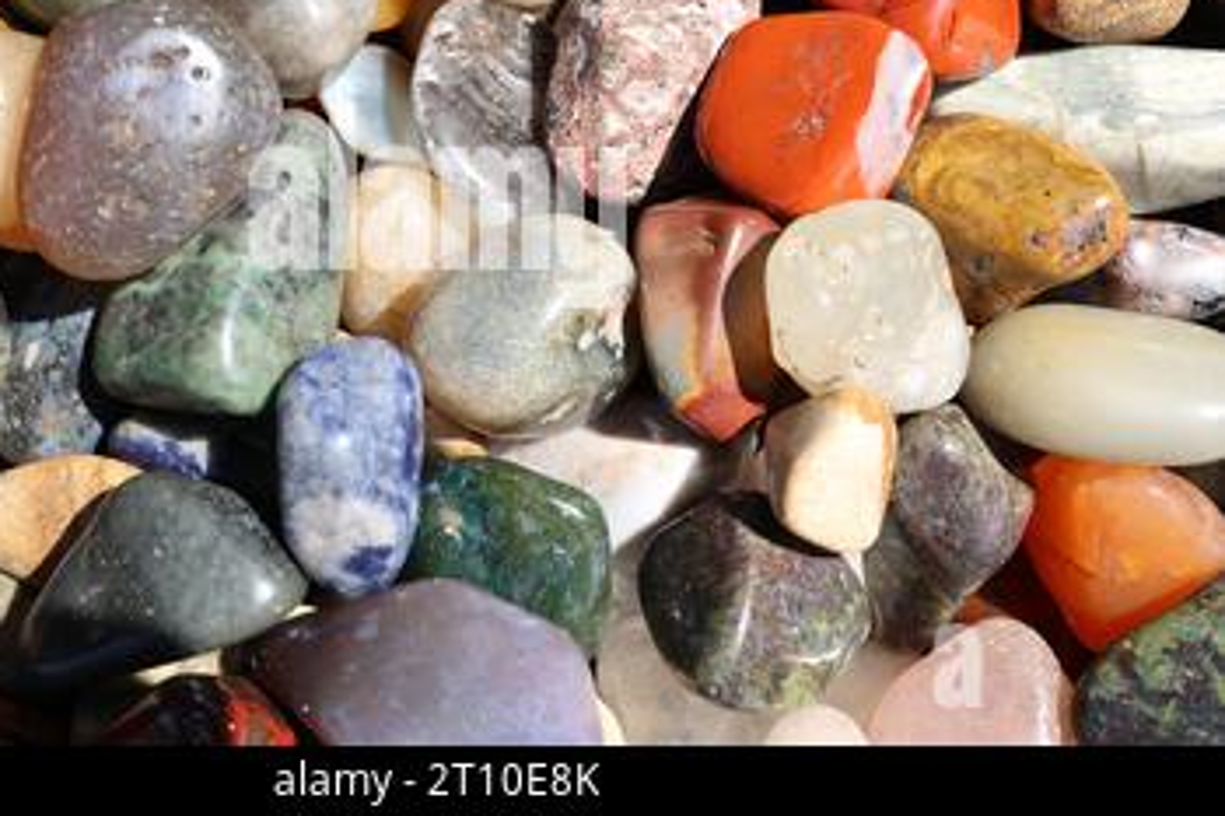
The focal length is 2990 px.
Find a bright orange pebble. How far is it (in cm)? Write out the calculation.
Position in the image: (813, 110)
Opposite edges: (701, 148), (929, 71)
Apparent span = √((929 − 701)² + (148 − 71)²) = 241 px
Actual span ≈ 2.0 cm
Depth = focal length × actual span / apparent span = 2990 × 2.0 / 241 = 24.8 cm
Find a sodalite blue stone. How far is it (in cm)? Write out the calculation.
Position in the image: (351, 464)
Opposite edges: (348, 597), (355, 337)
Apparent span = √((355 − 348)² + (597 − 337)²) = 260 px
Actual span ≈ 2.1 cm
Depth = focal length × actual span / apparent span = 2990 × 2.1 / 260 = 24.1 cm
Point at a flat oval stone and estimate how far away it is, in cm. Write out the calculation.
Position in the image: (428, 674)
Opposite edges: (250, 656), (593, 688)
Apparent span = √((593 − 250)² + (688 − 656)²) = 344 px
Actual span ≈ 2.7 cm
Depth = focal length × actual span / apparent span = 2990 × 2.7 / 344 = 23.5 cm
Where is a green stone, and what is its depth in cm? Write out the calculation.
Position in the image: (239, 288)
Opposite edges: (141, 404), (344, 155)
Apparent span = √((344 − 141)² + (404 − 155)²) = 321 px
Actual span ≈ 2.7 cm
Depth = focal length × actual span / apparent span = 2990 × 2.7 / 321 = 25.1 cm
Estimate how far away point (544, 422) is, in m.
0.25
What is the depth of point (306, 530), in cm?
23.7
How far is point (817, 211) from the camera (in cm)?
24.8
